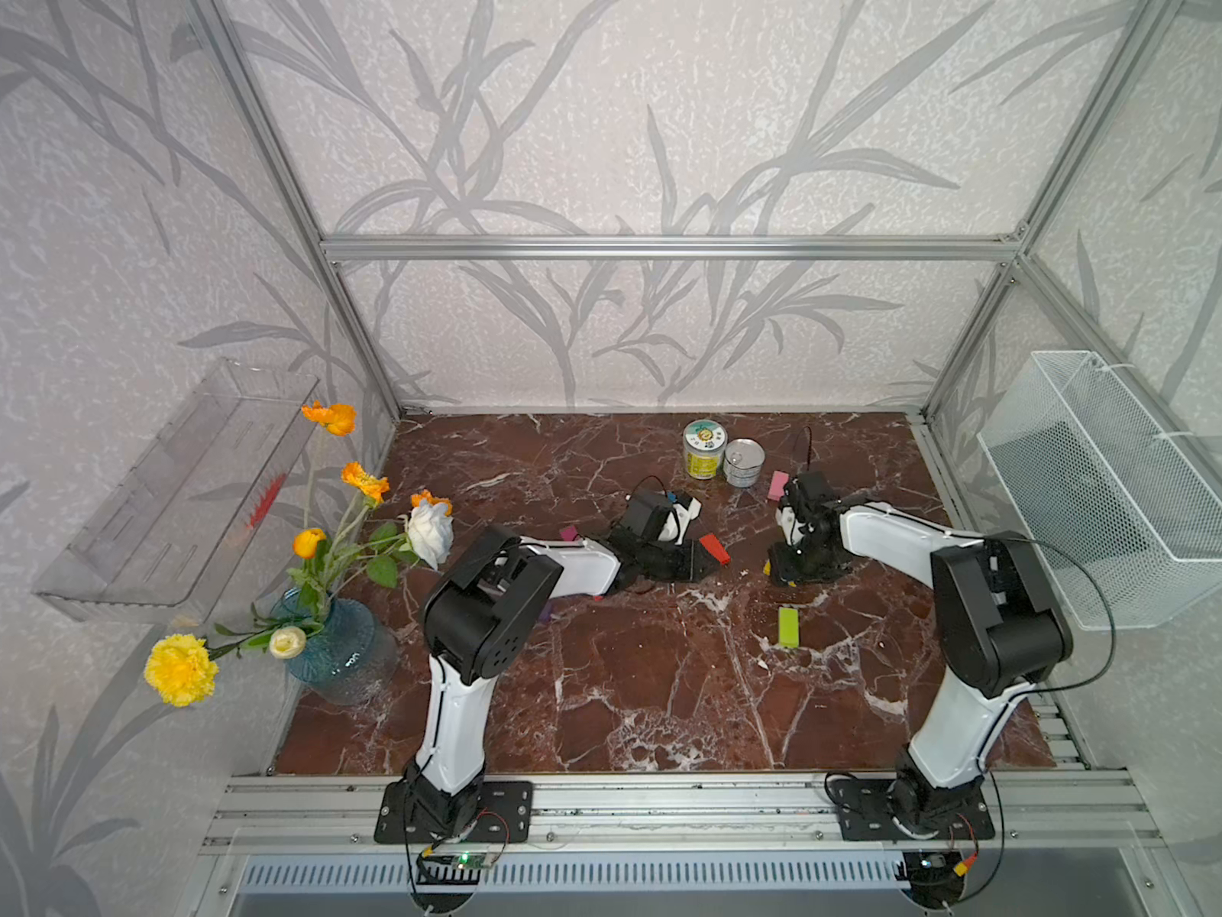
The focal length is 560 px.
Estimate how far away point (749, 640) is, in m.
0.908
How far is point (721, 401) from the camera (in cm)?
126.1
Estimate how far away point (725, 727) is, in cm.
82.2
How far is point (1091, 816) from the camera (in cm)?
74.9
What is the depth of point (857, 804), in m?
0.753
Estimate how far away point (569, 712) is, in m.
0.841
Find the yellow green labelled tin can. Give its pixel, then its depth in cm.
(703, 439), 107.2 cm
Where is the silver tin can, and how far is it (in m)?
(744, 456), 1.077 m
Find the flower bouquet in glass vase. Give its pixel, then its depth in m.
(332, 650), 0.789 m
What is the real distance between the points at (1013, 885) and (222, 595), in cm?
100.5
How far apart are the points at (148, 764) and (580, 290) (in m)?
0.908
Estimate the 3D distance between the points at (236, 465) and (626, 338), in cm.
69.0
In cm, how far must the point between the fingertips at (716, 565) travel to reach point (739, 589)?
6.4
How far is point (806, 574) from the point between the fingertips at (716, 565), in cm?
15.0
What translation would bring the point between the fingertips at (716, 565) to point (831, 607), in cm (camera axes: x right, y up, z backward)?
19.2, -6.9, 0.2
